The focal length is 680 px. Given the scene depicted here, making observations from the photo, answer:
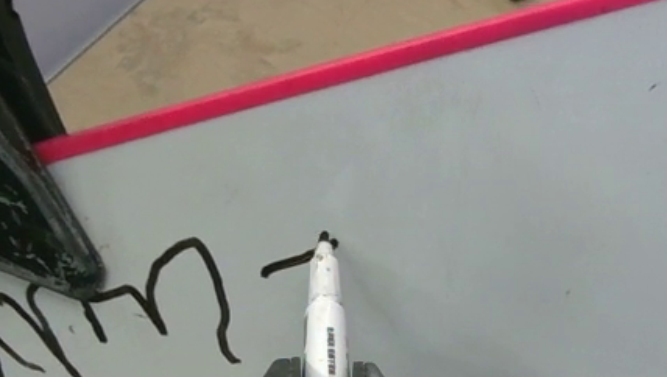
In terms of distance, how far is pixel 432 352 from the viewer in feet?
0.659

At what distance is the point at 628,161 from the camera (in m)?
0.182

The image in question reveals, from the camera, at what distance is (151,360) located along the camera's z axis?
0.203 metres

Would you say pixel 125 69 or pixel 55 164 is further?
pixel 125 69

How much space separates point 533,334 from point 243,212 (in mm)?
93

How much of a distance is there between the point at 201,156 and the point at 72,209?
0.041 metres

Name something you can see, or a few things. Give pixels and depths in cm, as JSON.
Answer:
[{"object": "white marker", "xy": [323, 349], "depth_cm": 13.6}]

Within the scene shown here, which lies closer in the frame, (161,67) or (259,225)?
(259,225)

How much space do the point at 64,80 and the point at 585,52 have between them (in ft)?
1.938

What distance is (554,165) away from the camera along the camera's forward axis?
0.183 m

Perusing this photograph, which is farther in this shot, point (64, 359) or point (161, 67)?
point (161, 67)

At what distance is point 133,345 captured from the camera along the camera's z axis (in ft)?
0.658

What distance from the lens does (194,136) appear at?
0.185 meters

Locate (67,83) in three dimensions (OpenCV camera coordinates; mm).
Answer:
(-254, -99, 661)

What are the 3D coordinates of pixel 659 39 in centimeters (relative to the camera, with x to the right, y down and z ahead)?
(8.2, -3.7, 17.2)

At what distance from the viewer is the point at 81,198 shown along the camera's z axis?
190 mm

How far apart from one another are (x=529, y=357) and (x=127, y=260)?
123mm

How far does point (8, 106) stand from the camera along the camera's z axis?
179 millimetres
